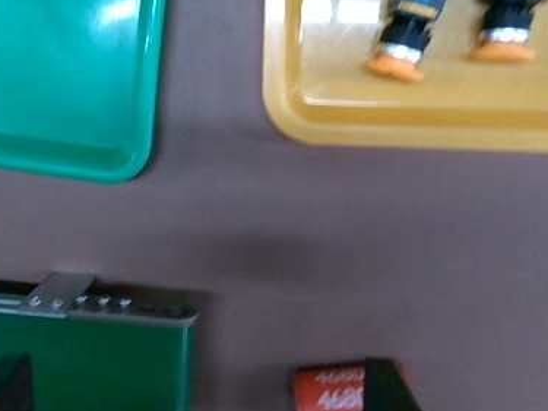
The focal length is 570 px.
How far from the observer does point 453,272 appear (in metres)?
0.422

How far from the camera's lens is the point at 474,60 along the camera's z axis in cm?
38.6

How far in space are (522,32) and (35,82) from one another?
0.327 metres

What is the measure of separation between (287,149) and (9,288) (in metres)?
0.238

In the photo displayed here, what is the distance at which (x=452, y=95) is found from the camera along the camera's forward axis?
0.391m

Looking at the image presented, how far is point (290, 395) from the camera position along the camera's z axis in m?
0.447

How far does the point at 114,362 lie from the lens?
1.201 ft

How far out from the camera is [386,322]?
0.432m

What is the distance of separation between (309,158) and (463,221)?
119 mm

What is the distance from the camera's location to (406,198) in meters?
0.409

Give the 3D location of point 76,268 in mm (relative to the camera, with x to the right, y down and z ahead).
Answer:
(-149, 47, 423)

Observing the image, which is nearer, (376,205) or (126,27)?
(126,27)

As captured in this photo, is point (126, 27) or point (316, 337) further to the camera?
point (316, 337)

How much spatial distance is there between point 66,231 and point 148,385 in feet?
0.424

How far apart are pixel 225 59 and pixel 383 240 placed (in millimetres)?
172

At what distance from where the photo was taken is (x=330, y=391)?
41.2 cm

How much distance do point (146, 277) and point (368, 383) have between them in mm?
302

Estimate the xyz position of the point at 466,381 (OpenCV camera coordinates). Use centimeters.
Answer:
(14.4, 13.1, 44.2)

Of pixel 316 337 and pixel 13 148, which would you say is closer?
pixel 13 148

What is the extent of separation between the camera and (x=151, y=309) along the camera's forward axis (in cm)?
37.0

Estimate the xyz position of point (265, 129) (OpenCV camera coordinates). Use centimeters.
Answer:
(-0.7, -5.4, 39.8)
